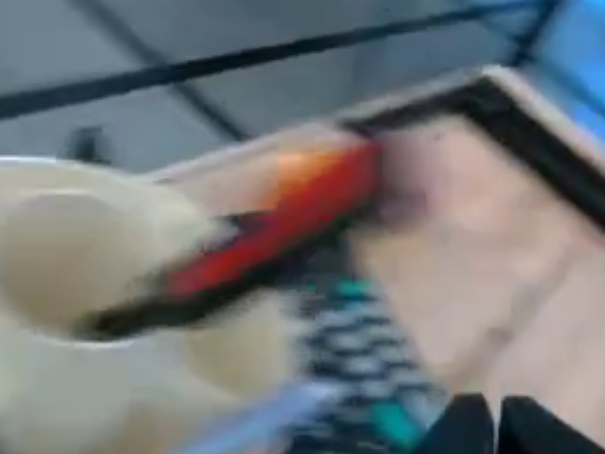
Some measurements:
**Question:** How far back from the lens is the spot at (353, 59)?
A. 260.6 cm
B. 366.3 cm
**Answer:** A.

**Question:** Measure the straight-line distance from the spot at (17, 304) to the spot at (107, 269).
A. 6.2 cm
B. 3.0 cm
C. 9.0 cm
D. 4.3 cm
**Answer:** B.

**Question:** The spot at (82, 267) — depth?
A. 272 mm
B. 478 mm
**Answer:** A.

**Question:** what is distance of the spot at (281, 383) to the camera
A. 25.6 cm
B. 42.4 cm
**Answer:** A.

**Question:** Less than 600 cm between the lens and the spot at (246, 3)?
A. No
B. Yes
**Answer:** B.

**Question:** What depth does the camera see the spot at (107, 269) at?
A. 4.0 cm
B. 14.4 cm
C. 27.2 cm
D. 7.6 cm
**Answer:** C.

